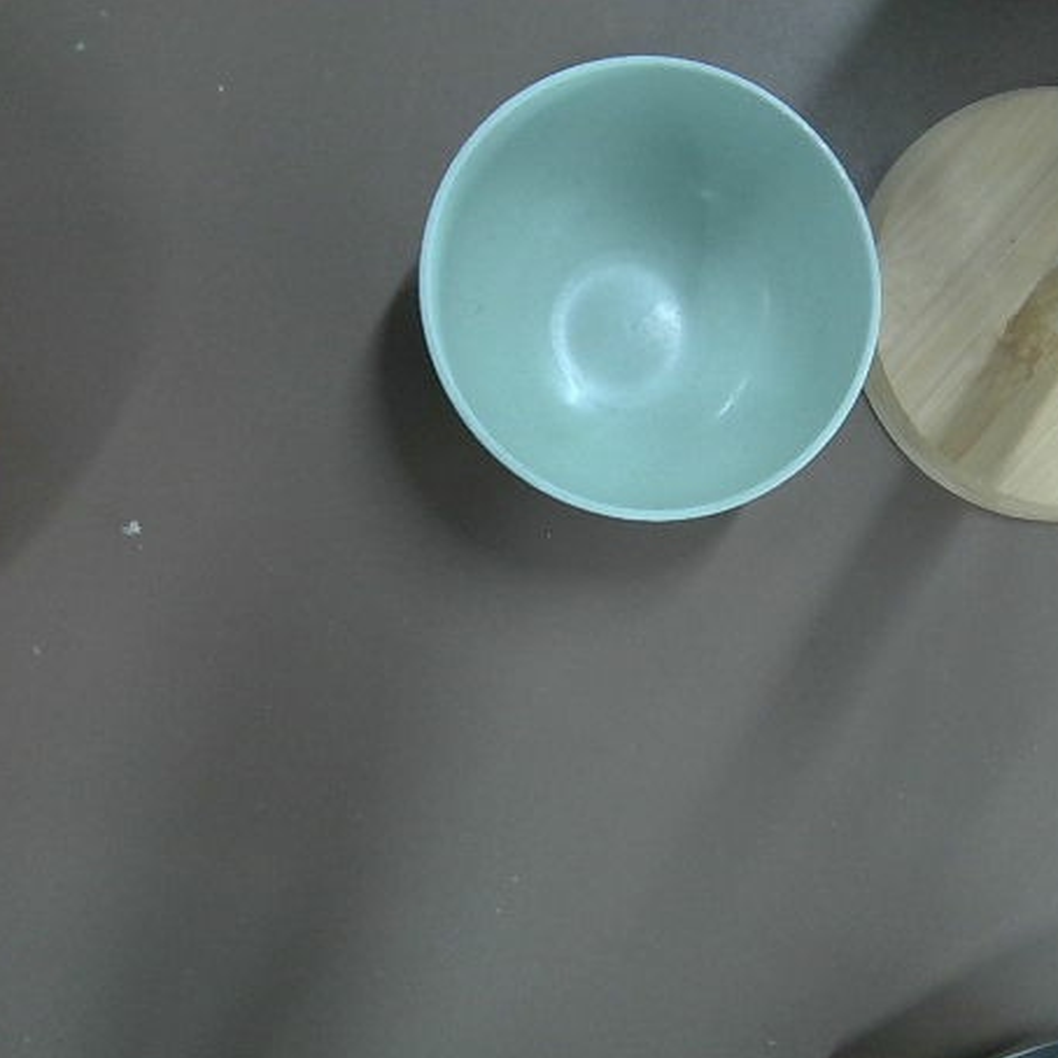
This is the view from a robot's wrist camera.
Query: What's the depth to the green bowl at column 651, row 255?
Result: 35.5 centimetres.
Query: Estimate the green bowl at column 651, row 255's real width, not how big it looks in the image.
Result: 13.3 centimetres.
